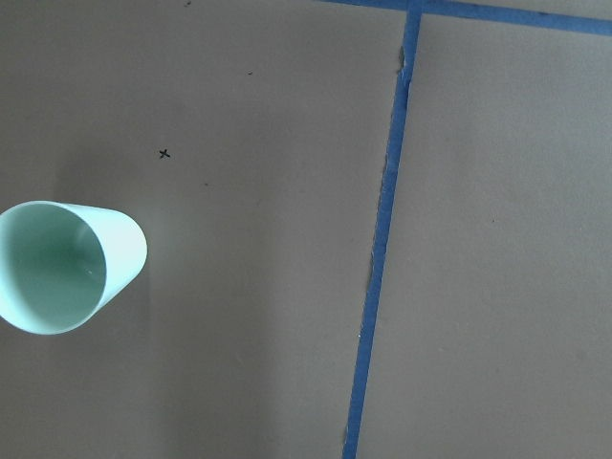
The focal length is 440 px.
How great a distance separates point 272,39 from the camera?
1.018ft

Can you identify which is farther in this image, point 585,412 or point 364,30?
point 585,412

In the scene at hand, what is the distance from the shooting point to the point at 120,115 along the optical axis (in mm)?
319

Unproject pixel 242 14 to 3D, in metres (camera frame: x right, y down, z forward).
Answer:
(-0.045, -0.149, 0.309)

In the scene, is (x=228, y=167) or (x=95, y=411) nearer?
(x=228, y=167)

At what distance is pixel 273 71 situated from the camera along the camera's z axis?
1.025ft

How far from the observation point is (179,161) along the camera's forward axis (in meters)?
0.321

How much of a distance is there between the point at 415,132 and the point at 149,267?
0.218 meters

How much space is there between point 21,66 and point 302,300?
0.265 meters

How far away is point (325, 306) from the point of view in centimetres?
32.8

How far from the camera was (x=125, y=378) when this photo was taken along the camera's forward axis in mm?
338

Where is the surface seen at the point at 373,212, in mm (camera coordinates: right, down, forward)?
(48, -11, 320)

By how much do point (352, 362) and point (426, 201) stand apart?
0.132m

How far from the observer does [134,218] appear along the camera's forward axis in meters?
0.326

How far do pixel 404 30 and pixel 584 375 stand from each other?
0.284 metres

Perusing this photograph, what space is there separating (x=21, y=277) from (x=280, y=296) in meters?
0.169

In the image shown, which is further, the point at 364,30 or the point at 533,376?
the point at 533,376

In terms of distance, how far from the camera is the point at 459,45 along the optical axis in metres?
0.307

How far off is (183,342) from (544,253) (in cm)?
27.4

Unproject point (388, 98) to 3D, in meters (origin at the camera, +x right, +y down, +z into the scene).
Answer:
(0.058, -0.091, 0.312)

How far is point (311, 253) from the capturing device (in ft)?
1.065
